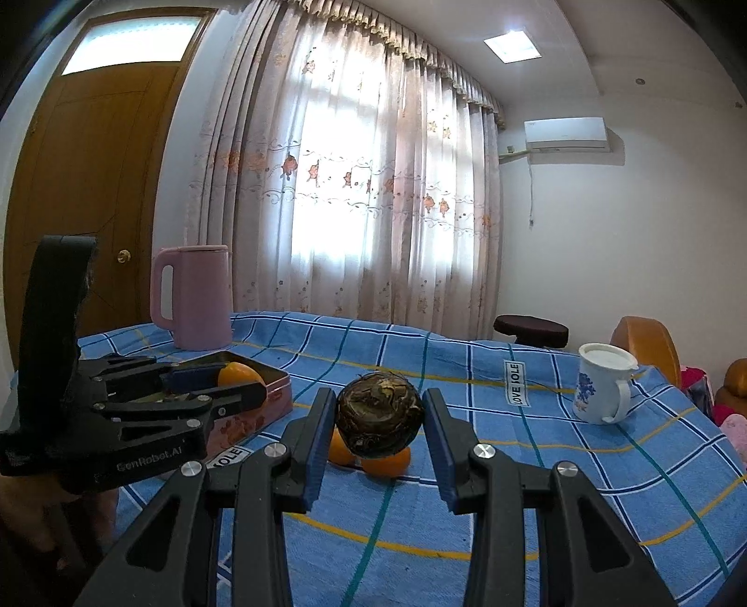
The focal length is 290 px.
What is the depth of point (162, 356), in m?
0.436
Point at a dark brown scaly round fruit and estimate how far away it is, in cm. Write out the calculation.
Pixel: (379, 407)
Endpoints: (340, 434), (418, 395)
Apparent size = sqrt((418 - 340)^2 + (434 - 395)^2) = 87 px
Real size ≈ 3.5 cm
Distance = focal length * real size / apparent size = 290 * 3.5 / 87 = 11.7 cm
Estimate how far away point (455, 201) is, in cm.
193.7
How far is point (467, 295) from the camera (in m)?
2.160
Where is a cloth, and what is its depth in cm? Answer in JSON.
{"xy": [374, 542], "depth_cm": 15.8}
